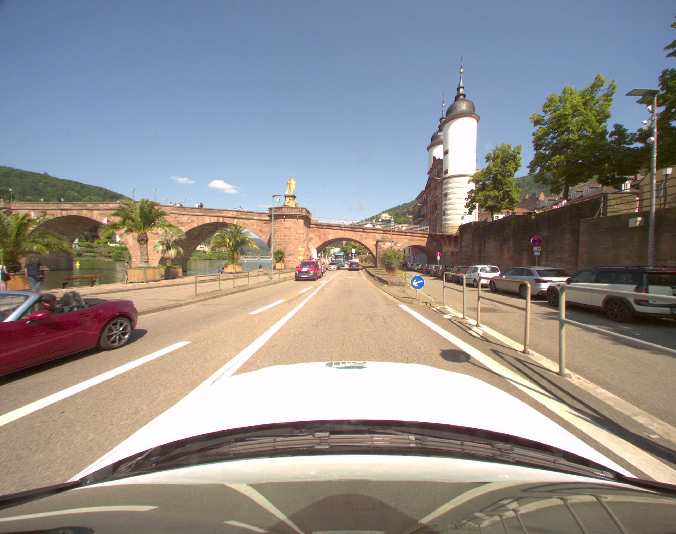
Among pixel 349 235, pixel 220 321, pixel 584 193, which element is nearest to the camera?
pixel 220 321

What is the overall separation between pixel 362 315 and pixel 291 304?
3.45 meters

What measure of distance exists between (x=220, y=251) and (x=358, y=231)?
22124 mm

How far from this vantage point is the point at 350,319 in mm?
7098

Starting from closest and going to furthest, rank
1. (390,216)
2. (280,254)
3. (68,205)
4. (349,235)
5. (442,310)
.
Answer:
(442,310) → (390,216) → (280,254) → (349,235) → (68,205)

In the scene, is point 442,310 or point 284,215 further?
point 284,215

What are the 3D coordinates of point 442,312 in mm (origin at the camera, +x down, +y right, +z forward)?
(1480, 3174, 8080)

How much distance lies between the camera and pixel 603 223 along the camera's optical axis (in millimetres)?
10561

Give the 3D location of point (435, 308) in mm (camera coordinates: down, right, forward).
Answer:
(1486, 3268, 8876)

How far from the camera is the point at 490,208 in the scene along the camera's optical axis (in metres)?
24.7

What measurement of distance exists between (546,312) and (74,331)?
452 inches

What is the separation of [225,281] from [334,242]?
1265 inches

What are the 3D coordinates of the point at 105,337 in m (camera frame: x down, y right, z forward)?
(1.29, -4.32, 4.62)

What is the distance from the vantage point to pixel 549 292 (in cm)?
950

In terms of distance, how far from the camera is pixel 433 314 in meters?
7.68

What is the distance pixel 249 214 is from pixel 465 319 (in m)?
43.1

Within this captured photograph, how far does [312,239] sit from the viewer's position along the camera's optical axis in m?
43.6

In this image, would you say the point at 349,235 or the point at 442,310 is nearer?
the point at 442,310

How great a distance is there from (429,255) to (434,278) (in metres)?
22.0

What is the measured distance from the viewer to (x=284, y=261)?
127 ft

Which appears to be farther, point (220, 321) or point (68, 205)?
point (68, 205)

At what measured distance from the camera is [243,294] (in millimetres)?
13386

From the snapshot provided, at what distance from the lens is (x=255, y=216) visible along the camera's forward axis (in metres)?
43.9
